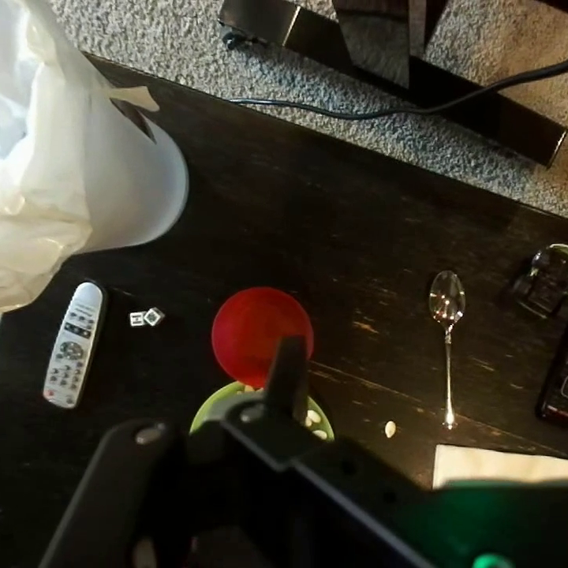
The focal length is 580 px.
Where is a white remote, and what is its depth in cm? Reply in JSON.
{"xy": [72, 348], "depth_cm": 74.2}
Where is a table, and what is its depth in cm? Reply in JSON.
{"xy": [319, 228], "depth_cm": 70.6}
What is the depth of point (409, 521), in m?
0.080
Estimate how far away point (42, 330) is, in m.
0.755
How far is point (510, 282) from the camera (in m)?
0.688
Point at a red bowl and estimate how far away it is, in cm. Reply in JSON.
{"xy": [250, 328], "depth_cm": 71.4}
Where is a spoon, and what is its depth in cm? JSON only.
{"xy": [446, 304], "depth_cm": 69.6}
